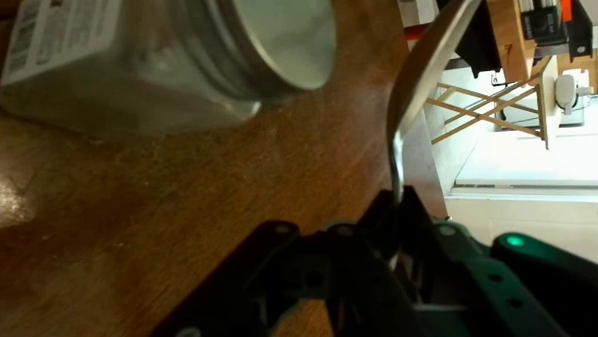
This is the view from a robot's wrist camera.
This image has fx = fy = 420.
[request] distance camera the spot at pixel (116, 17)
Give it in millimetres. Number only.
[reply] 100
[request] quick check: the spot at pixel (454, 292) or the spot at pixel (57, 328) closer to cam?
[reply] spot at pixel (454, 292)
[request] Give me the range from the camera to the spot at pixel (48, 87). Give it in millimetres. Number only.
[reply] 122
[request] Depth order question: does the spot at pixel (295, 159) come after the spot at pixel (119, 239) going away from the camera? Reply YES or NO.
[reply] YES
[request] What's the z-distance of the spot at pixel (54, 105) from the camera in millimetres? Number only.
[reply] 132
[request] Length of the straight line joining the spot at pixel (54, 105) and the spot at pixel (454, 292) in millimetres? Number only.
[reply] 129
